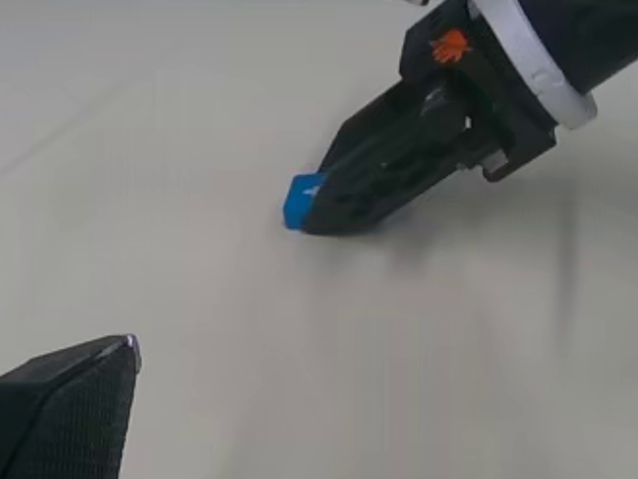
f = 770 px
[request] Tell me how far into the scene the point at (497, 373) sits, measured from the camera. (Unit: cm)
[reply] 23.8 cm.
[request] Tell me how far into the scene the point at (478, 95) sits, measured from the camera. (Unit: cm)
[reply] 26.2 cm.
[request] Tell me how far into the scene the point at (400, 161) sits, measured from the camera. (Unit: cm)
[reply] 28.0 cm.
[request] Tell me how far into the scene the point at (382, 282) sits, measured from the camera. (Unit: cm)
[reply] 28.2 cm.
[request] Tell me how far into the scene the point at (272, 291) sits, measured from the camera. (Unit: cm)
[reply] 28.3 cm.
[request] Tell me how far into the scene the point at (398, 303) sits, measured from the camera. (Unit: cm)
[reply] 27.1 cm.
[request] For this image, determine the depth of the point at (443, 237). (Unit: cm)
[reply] 30.3 cm.
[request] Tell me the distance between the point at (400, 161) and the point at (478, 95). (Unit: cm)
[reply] 3.6 cm.
